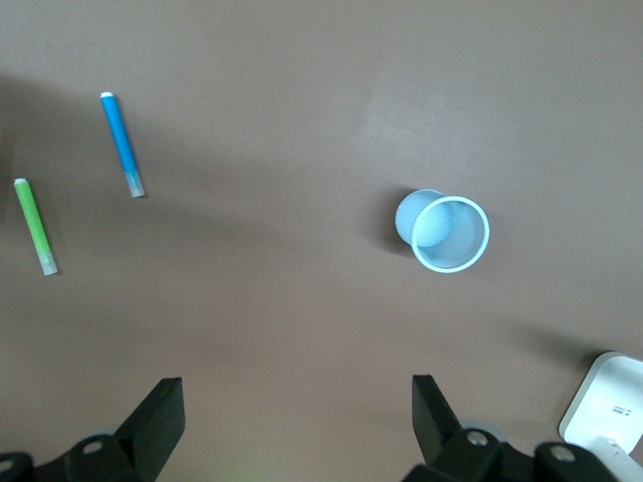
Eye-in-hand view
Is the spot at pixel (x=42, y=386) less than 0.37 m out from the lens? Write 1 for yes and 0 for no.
0
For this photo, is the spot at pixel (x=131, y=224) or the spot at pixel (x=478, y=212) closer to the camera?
The spot at pixel (x=478, y=212), by the look of it.
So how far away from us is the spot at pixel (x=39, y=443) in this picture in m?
Maybe 0.608 m.
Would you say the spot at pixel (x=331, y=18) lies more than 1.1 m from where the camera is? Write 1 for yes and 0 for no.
0
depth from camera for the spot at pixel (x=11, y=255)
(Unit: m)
It's 0.533 m away.
